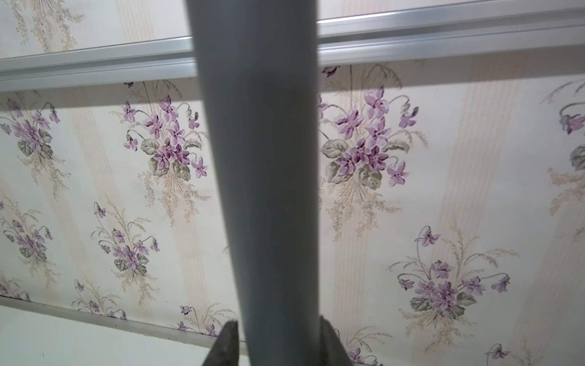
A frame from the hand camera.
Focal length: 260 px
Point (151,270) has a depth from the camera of 430 millimetres.
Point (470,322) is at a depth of 350 millimetres.
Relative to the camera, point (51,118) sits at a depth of 340 millimetres.
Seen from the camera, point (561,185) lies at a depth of 276 millimetres.
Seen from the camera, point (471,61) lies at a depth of 247 millimetres.
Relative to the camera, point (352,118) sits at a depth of 283 millimetres.
